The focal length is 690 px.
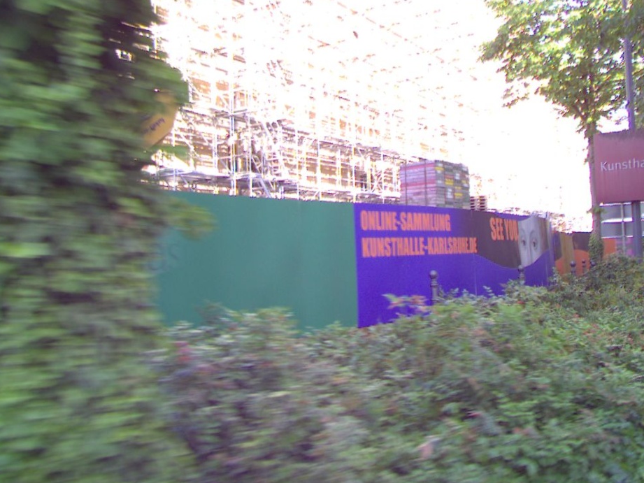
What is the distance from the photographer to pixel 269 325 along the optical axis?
710 cm

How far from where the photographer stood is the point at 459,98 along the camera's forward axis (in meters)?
40.7

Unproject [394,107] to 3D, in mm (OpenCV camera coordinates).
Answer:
(3410, -6097, 32566)

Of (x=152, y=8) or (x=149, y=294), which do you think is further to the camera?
(x=149, y=294)

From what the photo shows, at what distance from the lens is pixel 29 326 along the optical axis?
5097 millimetres

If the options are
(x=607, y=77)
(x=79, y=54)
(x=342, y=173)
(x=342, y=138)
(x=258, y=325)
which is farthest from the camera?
(x=342, y=173)

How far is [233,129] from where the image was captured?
21769mm

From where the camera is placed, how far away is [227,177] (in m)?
23.2

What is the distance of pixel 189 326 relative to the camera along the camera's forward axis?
20.6 feet

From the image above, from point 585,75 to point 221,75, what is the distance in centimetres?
1095

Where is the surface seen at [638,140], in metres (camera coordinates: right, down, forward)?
(6.34, -1.93, 13.82)

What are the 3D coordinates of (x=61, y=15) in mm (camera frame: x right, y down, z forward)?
(-782, -655, 2070)

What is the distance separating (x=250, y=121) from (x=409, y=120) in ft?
51.3

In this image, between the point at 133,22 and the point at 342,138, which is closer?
the point at 133,22

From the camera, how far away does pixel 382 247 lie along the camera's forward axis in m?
8.70

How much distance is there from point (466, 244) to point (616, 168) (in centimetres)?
556

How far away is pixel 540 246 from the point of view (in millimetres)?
13331

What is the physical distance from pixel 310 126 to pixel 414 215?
1680 centimetres

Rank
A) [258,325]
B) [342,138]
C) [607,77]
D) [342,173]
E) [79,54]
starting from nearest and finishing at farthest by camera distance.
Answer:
[79,54]
[258,325]
[607,77]
[342,138]
[342,173]

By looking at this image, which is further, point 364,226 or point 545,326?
point 364,226

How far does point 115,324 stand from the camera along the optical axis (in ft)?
18.6

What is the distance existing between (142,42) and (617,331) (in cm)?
574

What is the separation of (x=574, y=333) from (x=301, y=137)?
65.6 ft
